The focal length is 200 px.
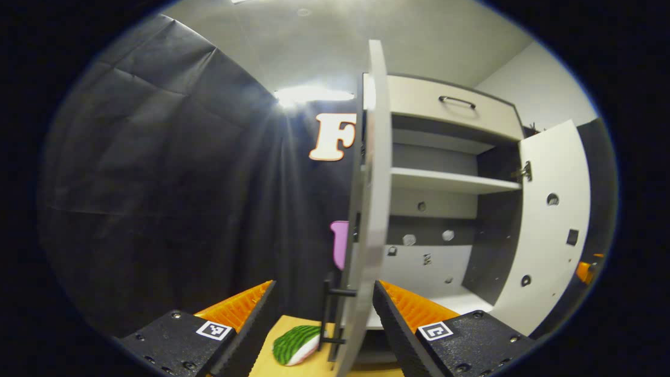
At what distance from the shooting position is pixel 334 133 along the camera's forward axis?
0.945m

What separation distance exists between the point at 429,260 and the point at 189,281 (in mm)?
827

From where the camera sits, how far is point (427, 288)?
61.0 centimetres

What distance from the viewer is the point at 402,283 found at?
62.7 centimetres

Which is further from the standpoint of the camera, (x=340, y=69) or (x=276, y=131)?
(x=340, y=69)

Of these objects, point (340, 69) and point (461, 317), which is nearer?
point (461, 317)

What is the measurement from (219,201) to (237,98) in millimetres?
450

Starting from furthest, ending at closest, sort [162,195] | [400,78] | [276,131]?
1. [276,131]
2. [400,78]
3. [162,195]

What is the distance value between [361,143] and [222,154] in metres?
0.475

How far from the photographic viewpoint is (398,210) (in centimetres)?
64.9

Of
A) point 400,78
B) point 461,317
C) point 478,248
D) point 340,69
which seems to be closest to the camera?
point 461,317

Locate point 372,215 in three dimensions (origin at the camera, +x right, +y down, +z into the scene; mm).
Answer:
(29, 24, 146)

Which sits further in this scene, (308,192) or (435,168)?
(308,192)

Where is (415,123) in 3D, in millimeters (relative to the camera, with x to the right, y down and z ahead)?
(204, -187, 436)

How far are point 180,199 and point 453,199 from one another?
34.91 inches

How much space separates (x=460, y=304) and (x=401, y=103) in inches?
28.16

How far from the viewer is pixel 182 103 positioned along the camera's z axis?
0.369 metres

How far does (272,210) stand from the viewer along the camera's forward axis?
950mm

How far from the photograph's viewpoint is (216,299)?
48.7 cm

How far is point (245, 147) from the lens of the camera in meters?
0.710

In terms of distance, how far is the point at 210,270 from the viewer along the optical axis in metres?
0.492

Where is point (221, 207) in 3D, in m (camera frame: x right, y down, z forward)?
(-0.390, 0.072, 0.582)

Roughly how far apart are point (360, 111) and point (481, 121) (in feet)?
1.082
